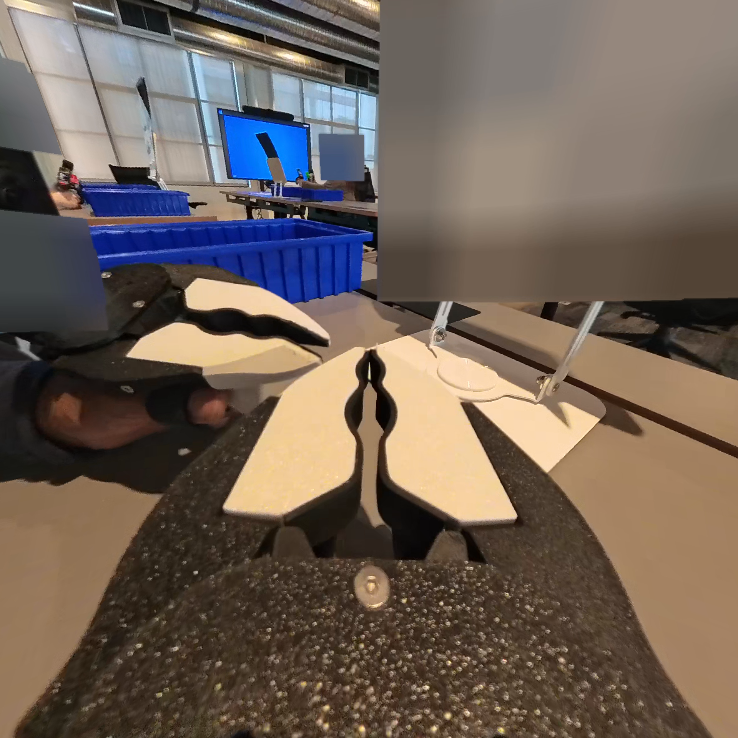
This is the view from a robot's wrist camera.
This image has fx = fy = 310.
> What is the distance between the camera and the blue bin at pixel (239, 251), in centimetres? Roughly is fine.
It's roughly 42 centimetres from the lens.
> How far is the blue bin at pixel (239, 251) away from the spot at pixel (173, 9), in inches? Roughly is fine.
Around 271 inches.
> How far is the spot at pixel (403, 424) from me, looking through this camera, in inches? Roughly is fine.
Approximately 3 inches.
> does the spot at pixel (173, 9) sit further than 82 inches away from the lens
yes
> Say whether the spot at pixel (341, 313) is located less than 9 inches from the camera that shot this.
no
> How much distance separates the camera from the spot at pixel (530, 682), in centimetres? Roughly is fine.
4 centimetres from the camera.
